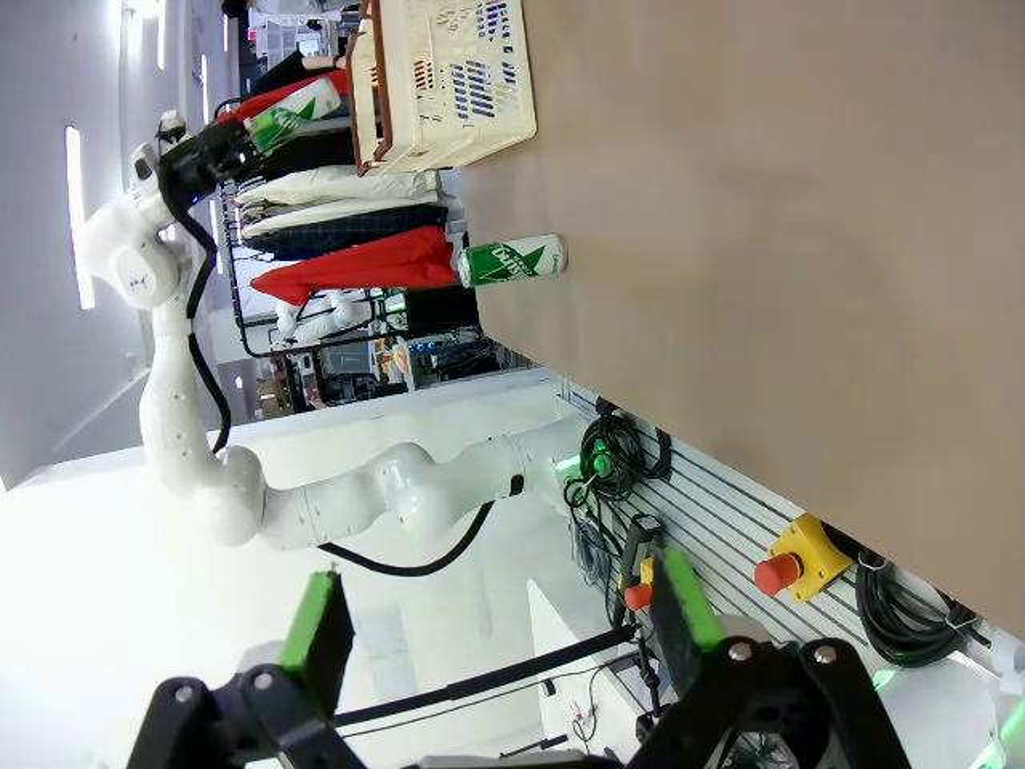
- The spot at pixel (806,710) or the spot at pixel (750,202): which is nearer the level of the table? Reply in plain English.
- It's the spot at pixel (750,202).
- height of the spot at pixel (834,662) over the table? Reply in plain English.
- Its height is 23.5cm.
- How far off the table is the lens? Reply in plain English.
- It's 32.2cm up.
